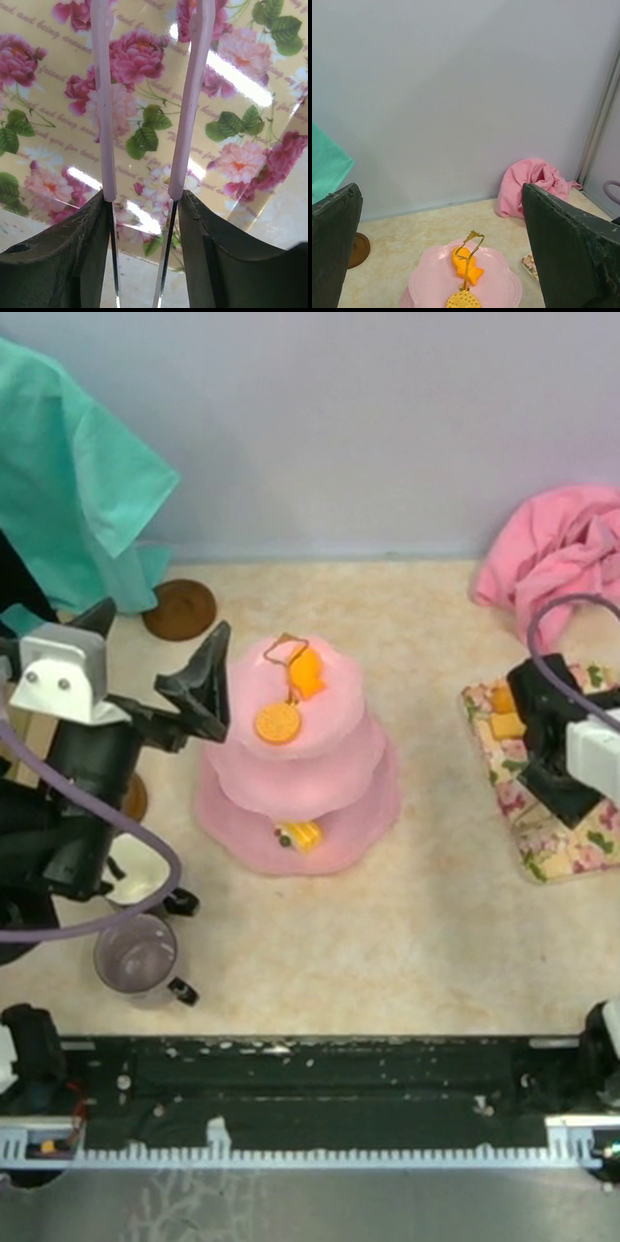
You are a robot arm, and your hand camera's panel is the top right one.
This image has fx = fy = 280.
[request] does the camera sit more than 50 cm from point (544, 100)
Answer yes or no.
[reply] yes
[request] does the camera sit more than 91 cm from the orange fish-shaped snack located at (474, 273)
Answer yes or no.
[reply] no
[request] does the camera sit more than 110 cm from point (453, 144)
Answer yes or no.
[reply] no
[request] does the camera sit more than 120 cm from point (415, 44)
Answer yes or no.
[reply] no
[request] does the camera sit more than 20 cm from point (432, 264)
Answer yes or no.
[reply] yes
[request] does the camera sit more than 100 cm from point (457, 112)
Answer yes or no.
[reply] no
